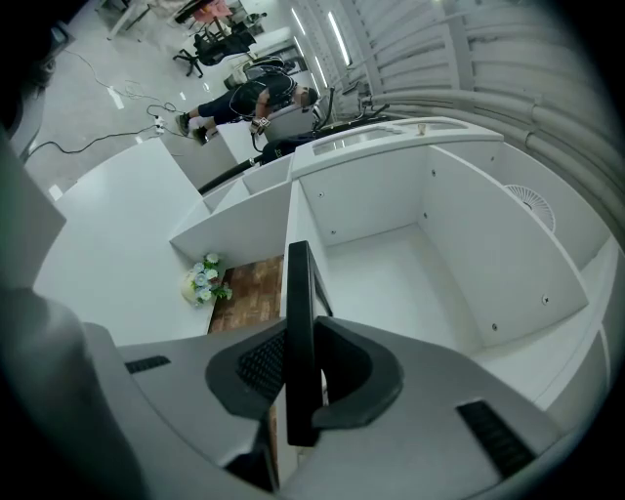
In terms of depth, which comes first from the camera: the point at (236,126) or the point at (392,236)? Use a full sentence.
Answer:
Of the point at (236,126) and the point at (392,236), the lower depth value goes to the point at (392,236).
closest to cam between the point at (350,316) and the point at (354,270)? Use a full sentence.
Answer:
Between the point at (350,316) and the point at (354,270), the one that comes first in depth is the point at (350,316).
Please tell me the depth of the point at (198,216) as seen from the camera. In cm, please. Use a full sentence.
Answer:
The distance from the camera to the point at (198,216) is 57.1 cm.
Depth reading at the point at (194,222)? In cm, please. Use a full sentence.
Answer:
The distance from the camera to the point at (194,222) comes out to 54.5 cm.
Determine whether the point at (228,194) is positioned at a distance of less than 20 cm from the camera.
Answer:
no
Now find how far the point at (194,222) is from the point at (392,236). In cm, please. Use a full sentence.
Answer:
Going straight from the point at (392,236) to the point at (194,222) covers 76.5 cm.
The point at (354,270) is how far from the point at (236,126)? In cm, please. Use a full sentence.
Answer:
The point at (236,126) and the point at (354,270) are 162.1 cm apart.
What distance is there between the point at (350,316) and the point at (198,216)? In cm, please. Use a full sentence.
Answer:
The distance from the point at (350,316) to the point at (198,216) is 71.5 cm.
